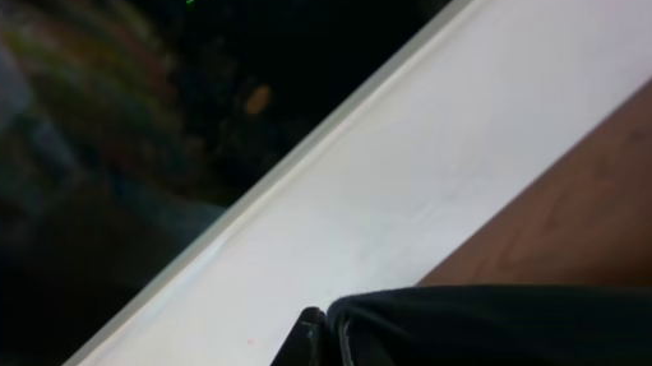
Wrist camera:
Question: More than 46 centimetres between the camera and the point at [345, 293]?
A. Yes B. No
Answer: A

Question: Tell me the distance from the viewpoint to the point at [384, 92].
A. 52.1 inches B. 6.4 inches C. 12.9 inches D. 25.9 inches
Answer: D

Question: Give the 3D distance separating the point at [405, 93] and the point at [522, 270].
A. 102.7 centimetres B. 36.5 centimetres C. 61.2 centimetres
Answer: B

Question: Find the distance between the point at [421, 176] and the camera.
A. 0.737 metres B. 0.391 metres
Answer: A

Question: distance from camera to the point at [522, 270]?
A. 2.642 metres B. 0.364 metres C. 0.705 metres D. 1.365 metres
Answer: C

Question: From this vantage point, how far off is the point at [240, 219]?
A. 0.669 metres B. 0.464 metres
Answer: A

